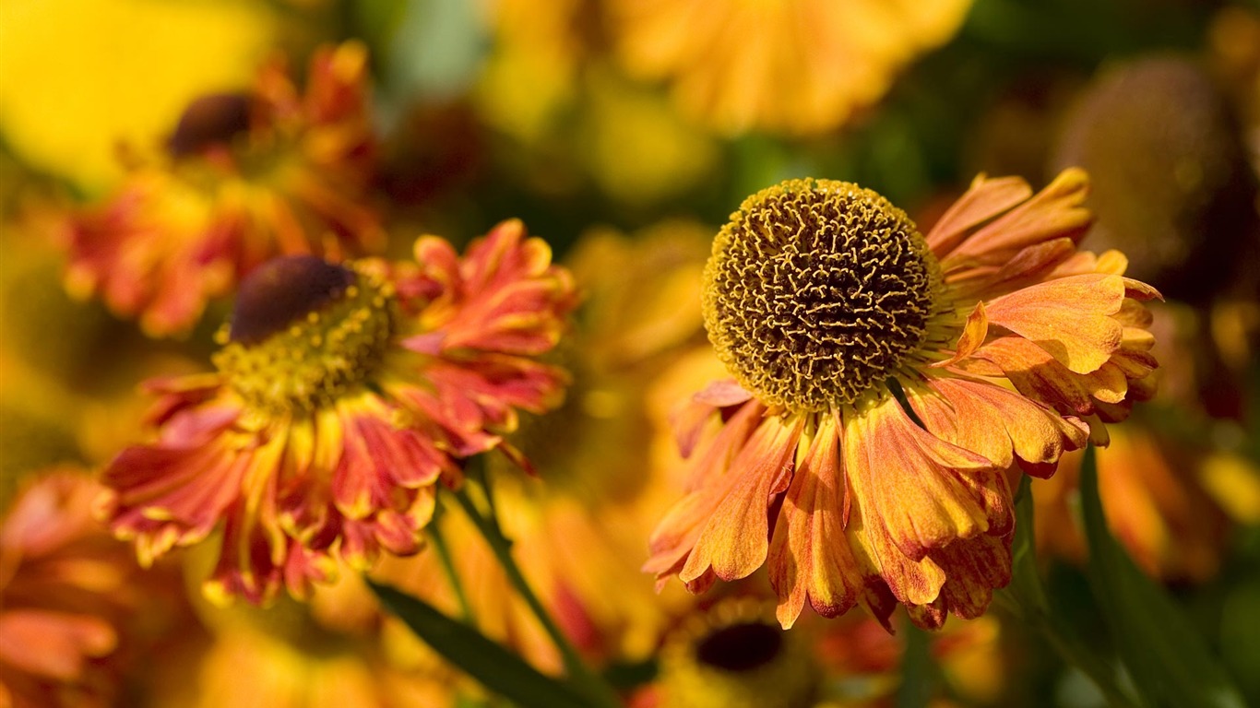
> What's the z-distance of the yellow-brown disc florets at pixel (818,292) from the camera?
Roughly 177 millimeters from the viewpoint.
> What distance separates the orange flower at pixel (895,389) from the camera?
Roughly 178 millimeters from the viewpoint.
> How far away does the orange petal at pixel (815,536) sit from the point where this was shot?
Maybe 165 millimeters.
> hey which is further back, the green leaf at pixel (1149,620) or the surface at (210,266)
That would be the surface at (210,266).
> How far away does the surface at (878,227) sit from the point where this was shot?
Estimated at 177 millimeters.
> Estimate the camera's range to the surface at (557,493).
About 266 millimeters from the camera.
